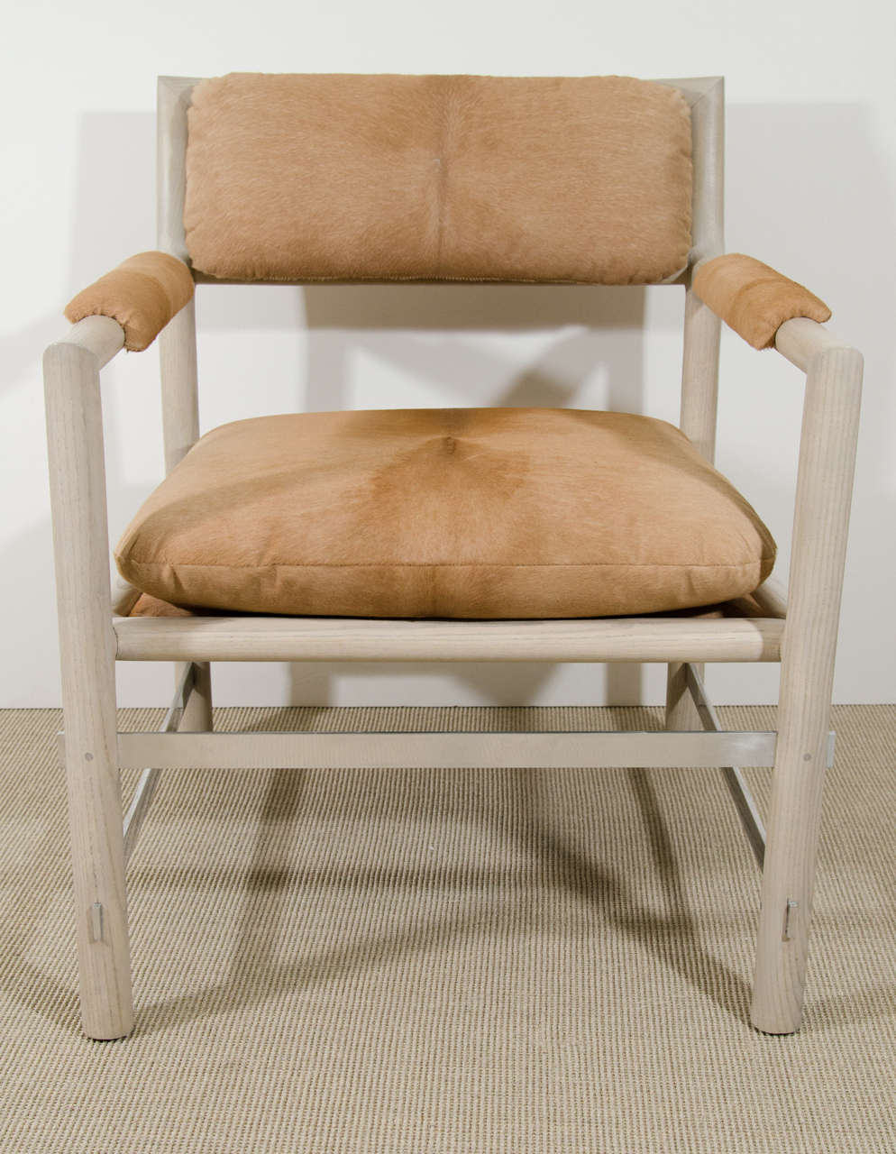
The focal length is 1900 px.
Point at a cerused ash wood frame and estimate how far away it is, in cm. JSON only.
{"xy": [356, 638], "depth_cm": 155.2}
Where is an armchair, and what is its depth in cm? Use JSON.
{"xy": [404, 594], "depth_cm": 153.5}
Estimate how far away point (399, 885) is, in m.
1.875
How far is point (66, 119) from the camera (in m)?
2.034
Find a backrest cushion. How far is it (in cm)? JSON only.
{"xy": [440, 177], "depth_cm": 183.4}
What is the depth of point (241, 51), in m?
2.016
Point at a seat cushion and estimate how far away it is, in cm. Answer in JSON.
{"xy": [447, 519], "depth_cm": 154.2}
